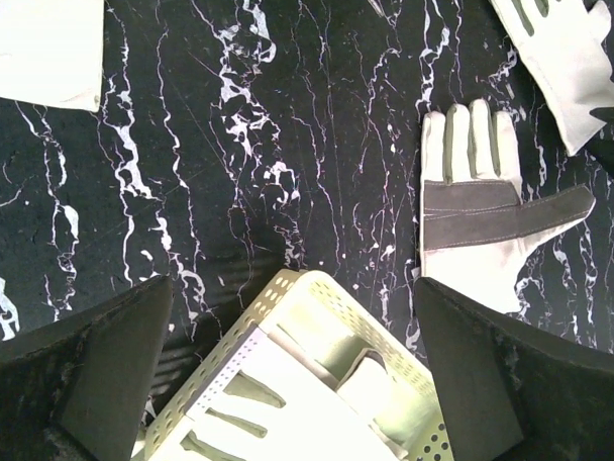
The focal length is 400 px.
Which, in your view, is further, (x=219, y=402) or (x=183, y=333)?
(x=183, y=333)

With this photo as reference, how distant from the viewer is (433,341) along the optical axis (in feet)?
0.427

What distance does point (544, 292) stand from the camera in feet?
1.779

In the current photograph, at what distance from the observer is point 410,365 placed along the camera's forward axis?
0.363 m

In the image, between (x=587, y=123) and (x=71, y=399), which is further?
(x=587, y=123)

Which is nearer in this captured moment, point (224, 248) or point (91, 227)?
point (91, 227)

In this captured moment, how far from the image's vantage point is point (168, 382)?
1.139 feet

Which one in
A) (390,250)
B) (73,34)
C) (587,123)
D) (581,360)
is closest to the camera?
(581,360)

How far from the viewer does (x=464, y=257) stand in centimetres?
44.4

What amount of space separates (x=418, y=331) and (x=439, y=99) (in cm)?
26.5

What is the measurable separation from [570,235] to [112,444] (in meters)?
0.620

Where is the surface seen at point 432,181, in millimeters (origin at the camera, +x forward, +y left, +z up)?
(444, -139, 54)

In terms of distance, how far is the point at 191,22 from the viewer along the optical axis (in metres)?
0.340

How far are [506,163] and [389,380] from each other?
11.26 inches

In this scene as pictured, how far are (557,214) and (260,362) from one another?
344mm

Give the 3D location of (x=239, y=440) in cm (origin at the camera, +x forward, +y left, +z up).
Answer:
(34.2, 5.9, -18.4)

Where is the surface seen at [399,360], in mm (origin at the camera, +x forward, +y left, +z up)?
(377, -88, -124)

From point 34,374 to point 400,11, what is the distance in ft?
1.527

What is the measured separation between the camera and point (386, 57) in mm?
422

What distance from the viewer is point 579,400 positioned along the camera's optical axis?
0.209 ft

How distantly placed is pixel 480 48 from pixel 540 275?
0.998ft

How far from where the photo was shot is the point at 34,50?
287 mm

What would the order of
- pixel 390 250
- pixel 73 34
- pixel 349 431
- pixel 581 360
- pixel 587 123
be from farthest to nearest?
pixel 587 123
pixel 390 250
pixel 349 431
pixel 73 34
pixel 581 360
